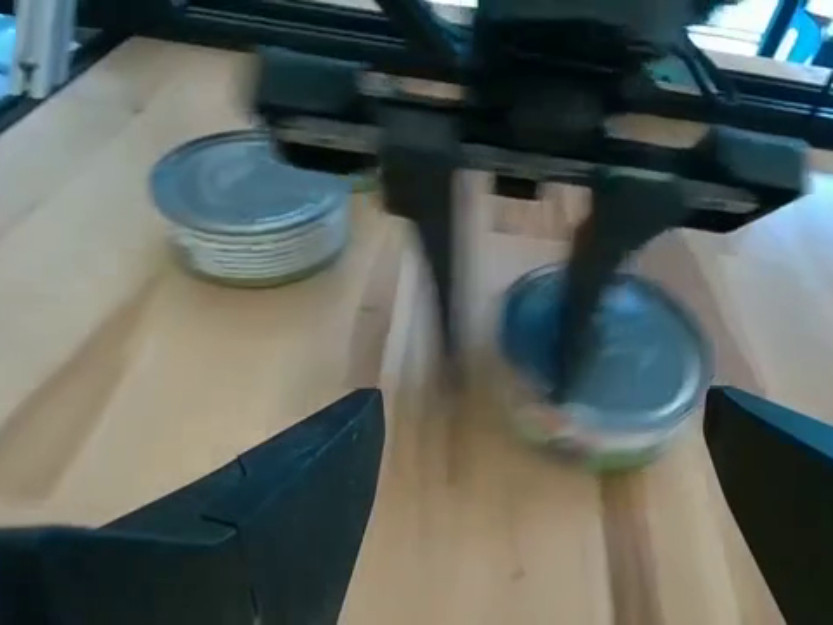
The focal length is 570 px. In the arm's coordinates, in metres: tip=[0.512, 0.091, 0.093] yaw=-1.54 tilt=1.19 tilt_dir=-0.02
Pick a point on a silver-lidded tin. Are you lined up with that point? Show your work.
Silver-lidded tin: at (254, 210)
Going straight down, the gripper lands at: (488, 601)
Offset right in the picture ≈ -0.112 m
Offset up in the picture ≈ 0.143 m
Picture right, in the arm's axes = (cos(yaw), sin(yaw)) = (cos(-1.54), sin(-1.54)) = (0.031, -1.000)
Picture up, in the arm's axes = (-sin(yaw), cos(yaw)) = (1.000, 0.031)
Move = offset right * picture right + offset up * picture up = -0.112 * (0.031, -1.000) + 0.143 * (1.000, 0.031) = (0.140, 0.116) m
New position = tip + move = (0.512, 0.091) + (0.140, 0.116) = (0.652, 0.207) m
Distance to move = sqrt(0.140^2 + 0.116^2) = 0.182 m
Lined up (within 0.02 m)? 0.182 >= 0.02, so no
